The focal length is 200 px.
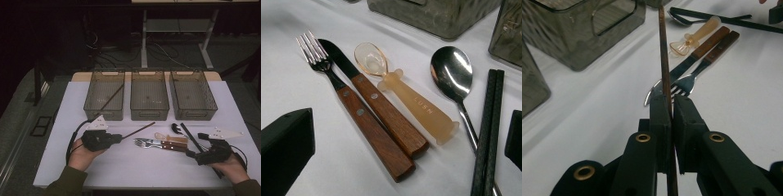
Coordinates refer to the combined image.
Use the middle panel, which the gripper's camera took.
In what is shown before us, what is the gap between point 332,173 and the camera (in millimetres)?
139

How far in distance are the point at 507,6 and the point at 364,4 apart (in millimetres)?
214

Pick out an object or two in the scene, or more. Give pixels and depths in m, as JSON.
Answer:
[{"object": "small amber spoon", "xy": [410, 104], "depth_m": 0.156}, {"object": "metal spoon", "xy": [451, 72], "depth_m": 0.173}, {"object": "wooden-handled fork", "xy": [346, 95], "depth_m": 0.174}]

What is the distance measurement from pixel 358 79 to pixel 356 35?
0.092 metres

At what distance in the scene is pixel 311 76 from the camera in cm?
21.4

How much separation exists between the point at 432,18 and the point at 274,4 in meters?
0.313

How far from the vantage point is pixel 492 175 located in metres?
0.121

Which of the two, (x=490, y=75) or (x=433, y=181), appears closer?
(x=433, y=181)

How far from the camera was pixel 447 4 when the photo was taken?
7.53 inches

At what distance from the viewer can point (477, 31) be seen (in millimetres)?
223

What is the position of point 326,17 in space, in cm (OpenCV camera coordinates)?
(-10.0, -12.2, 30.3)

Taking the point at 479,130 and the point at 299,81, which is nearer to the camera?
the point at 479,130

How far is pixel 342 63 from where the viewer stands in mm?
213

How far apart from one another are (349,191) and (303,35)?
0.225 metres

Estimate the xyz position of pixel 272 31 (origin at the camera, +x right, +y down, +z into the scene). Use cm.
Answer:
(-17.9, -9.9, 29.8)

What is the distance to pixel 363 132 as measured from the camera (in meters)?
0.148

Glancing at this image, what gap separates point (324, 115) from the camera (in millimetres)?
175

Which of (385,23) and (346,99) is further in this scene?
(385,23)
